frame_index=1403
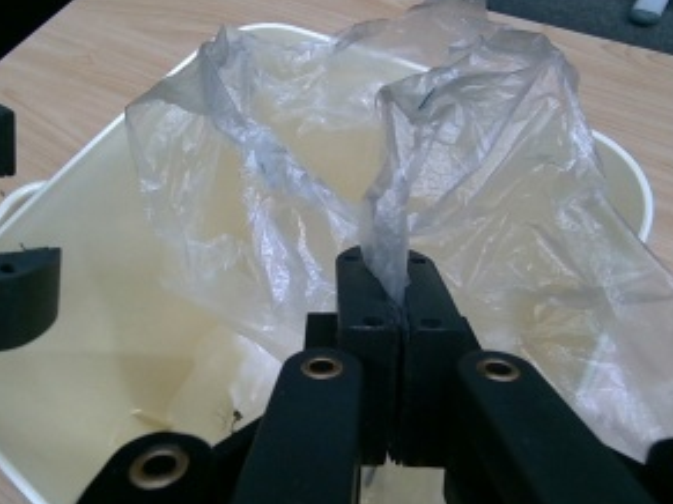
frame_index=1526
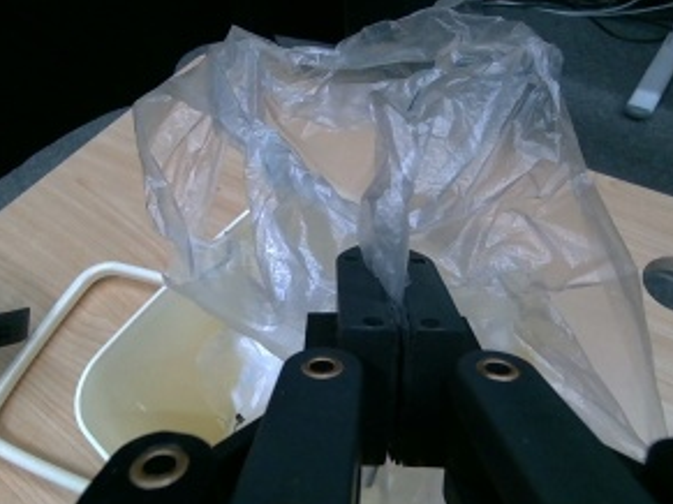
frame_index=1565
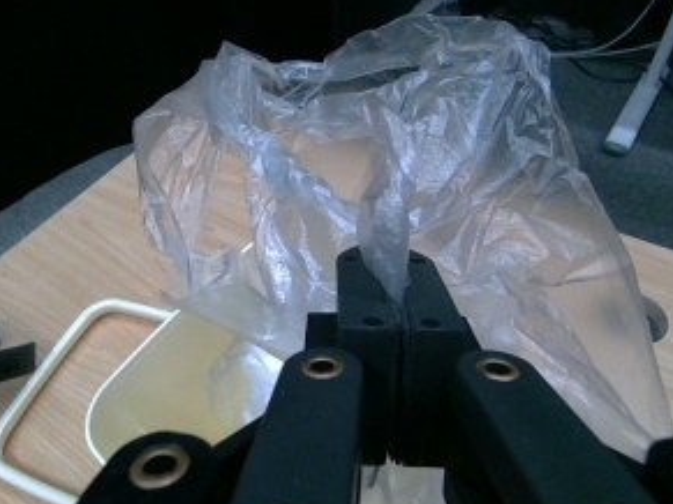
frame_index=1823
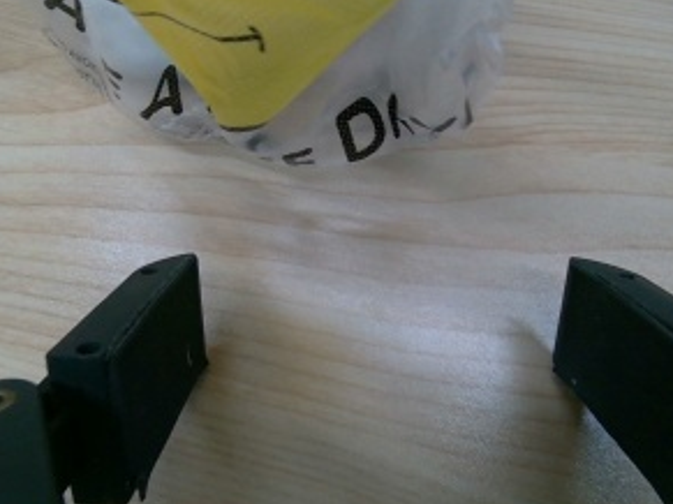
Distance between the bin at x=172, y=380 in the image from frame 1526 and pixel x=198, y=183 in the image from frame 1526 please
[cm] 13.2
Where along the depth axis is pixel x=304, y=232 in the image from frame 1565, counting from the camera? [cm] 13.9
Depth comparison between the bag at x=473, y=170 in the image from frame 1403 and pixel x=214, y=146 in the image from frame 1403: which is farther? pixel x=214, y=146 in the image from frame 1403
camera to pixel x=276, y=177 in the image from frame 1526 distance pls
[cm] 13.9
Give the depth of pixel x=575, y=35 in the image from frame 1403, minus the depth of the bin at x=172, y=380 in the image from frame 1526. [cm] 11.5
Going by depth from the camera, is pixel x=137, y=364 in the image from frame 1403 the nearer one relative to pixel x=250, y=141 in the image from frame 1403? no
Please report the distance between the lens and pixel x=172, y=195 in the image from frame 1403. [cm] 15.7
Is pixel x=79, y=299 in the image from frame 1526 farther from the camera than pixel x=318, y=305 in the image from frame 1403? yes
